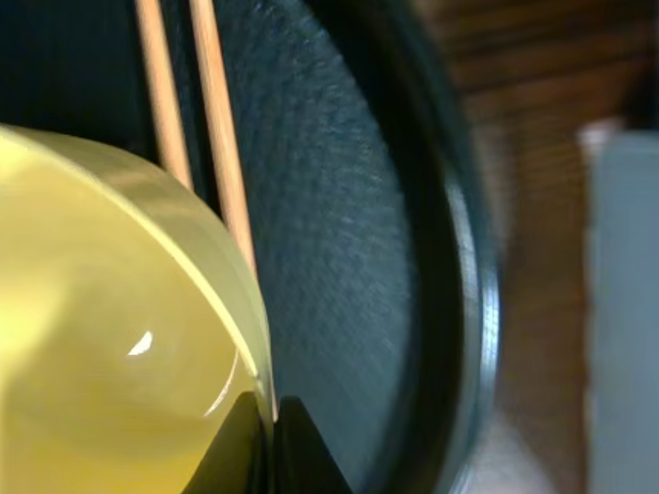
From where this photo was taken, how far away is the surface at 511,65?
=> 14.1cm
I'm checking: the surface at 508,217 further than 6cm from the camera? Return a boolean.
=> true
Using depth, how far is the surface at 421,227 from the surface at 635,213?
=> 5.8cm
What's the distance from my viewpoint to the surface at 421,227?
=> 15.0cm
